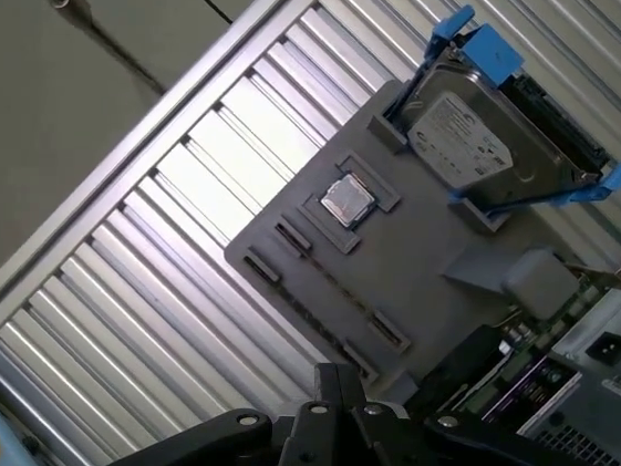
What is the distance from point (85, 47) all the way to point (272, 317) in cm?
112.2

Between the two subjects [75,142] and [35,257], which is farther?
[75,142]

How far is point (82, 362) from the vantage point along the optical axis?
1.213 ft

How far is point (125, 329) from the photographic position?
14.56 inches

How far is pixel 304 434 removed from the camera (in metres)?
0.094

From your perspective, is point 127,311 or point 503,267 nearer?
point 503,267

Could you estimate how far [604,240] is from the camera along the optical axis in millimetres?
369

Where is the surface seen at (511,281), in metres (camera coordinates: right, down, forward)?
(0.106, 0.026, 0.229)

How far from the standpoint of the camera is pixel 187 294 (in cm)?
37.0

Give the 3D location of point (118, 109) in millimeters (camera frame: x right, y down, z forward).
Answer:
(-508, -329, 1154)

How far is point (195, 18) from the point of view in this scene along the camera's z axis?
1.139 meters

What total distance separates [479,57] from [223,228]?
237 mm

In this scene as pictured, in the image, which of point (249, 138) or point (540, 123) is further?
point (249, 138)

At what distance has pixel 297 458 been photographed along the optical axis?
83 millimetres

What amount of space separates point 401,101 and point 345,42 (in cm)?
10.0

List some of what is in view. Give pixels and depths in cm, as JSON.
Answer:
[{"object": "ram", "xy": [340, 283], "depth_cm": 36.1}]

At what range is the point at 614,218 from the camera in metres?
0.369

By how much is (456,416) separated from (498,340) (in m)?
0.209
